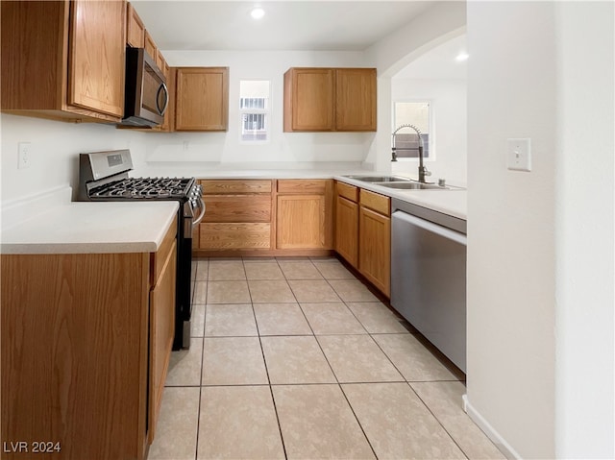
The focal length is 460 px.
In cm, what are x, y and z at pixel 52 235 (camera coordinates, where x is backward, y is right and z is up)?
(-152, -84, -2)

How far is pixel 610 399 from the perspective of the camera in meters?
1.38

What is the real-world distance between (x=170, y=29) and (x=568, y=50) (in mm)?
3934

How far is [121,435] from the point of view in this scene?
56.8 inches

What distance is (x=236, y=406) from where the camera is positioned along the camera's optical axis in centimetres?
195

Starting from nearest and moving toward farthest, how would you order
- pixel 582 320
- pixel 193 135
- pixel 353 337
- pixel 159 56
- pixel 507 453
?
pixel 582 320 → pixel 507 453 → pixel 353 337 → pixel 159 56 → pixel 193 135

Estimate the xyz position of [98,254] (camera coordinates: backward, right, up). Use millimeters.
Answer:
(-1418, -642, -74)

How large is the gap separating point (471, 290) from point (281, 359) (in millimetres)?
1068

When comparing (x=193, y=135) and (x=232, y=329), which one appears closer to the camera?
(x=232, y=329)

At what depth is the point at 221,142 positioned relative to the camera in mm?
5348

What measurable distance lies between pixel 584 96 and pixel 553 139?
15cm

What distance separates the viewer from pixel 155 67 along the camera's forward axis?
2.99m

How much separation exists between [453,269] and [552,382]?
83 cm

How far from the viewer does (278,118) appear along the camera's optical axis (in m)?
5.39

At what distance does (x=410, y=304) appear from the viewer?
9.04 ft

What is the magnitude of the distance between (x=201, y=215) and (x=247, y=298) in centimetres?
83

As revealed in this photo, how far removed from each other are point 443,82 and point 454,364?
680 centimetres

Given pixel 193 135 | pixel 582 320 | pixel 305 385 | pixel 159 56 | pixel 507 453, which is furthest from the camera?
pixel 193 135

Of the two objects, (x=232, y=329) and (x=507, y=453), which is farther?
(x=232, y=329)

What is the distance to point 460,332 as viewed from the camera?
2.12 m

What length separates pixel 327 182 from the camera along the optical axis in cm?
478

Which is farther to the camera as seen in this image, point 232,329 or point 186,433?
point 232,329

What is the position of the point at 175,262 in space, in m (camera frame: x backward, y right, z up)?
(-2.38, -0.68, -0.17)
